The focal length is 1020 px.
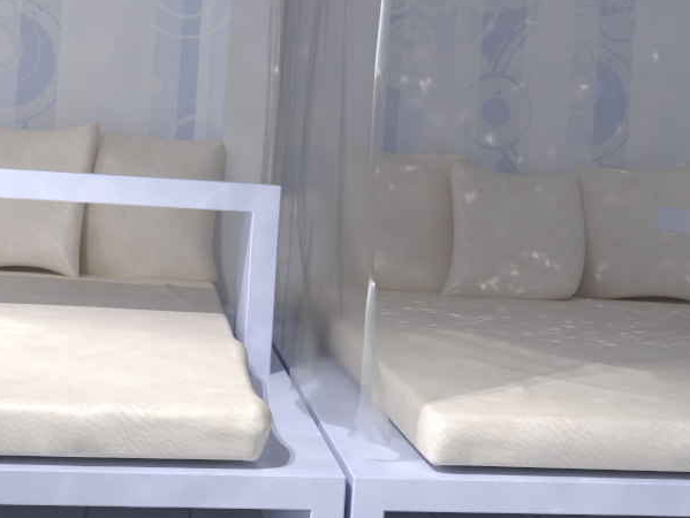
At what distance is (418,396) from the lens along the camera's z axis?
6.03 ft

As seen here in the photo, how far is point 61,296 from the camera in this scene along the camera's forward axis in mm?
2797

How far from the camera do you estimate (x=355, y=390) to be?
1.89 metres

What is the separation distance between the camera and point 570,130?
4.01 meters

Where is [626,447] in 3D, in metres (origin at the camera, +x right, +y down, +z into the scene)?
(0.47, 0.31, 1.75)

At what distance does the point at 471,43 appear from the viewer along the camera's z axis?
391cm

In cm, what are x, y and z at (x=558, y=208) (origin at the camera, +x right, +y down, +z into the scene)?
(75, -18, 365)

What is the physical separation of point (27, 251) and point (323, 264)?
1.54 m

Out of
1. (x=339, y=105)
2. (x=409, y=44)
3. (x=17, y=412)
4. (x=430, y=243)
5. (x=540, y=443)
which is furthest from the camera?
(x=409, y=44)

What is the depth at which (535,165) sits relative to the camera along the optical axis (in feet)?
13.1

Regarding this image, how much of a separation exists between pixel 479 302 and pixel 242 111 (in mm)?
1063

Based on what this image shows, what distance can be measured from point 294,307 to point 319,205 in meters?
0.46

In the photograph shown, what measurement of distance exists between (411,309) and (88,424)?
5.10ft

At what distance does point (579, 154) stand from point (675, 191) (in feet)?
1.38

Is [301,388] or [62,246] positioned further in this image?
[62,246]

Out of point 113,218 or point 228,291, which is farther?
point 228,291

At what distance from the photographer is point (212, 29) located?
3739mm

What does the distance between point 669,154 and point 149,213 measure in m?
2.08

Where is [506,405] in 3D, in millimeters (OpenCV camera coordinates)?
(279, 253, 1803)

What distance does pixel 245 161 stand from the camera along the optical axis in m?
3.61

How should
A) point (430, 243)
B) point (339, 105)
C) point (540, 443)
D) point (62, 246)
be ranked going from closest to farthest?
point (540, 443), point (339, 105), point (62, 246), point (430, 243)

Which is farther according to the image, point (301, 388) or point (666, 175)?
point (666, 175)

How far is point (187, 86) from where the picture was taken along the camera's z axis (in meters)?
3.74
